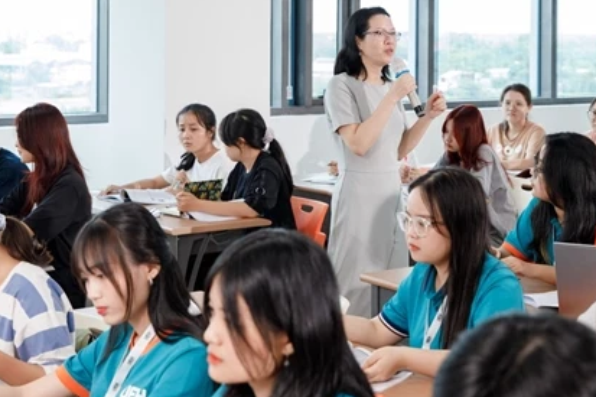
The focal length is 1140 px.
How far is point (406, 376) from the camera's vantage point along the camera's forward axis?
2.55 meters

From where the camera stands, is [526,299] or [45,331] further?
[526,299]

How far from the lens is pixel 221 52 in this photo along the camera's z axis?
6728mm

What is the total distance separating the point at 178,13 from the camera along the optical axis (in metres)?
6.55

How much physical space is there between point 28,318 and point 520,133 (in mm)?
5085

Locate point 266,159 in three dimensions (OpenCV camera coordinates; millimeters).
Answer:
(-143, -175, 5112)

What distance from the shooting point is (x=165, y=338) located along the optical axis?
2192mm

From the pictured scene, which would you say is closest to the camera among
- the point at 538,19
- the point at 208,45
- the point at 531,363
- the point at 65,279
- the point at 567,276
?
the point at 531,363

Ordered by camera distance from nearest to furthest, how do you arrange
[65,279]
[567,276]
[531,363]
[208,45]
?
[531,363] < [567,276] < [65,279] < [208,45]

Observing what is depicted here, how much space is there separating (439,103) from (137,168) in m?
2.97

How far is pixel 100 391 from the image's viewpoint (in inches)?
91.2

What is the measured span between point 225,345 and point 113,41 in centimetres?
548

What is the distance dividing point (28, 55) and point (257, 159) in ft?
8.21

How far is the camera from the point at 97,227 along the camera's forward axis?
2.25m

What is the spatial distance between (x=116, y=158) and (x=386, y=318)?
174 inches

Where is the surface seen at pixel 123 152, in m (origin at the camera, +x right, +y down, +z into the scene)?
(-1.07, -0.28, 6.98)

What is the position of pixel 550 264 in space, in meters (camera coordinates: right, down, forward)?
(0.81, 0.21, 3.63)

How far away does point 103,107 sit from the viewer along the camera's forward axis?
720 cm

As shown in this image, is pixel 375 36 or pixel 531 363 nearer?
pixel 531 363

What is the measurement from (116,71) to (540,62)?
3.86 meters

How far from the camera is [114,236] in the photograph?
7.30 ft

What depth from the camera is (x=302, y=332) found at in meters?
1.65

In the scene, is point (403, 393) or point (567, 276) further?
point (567, 276)
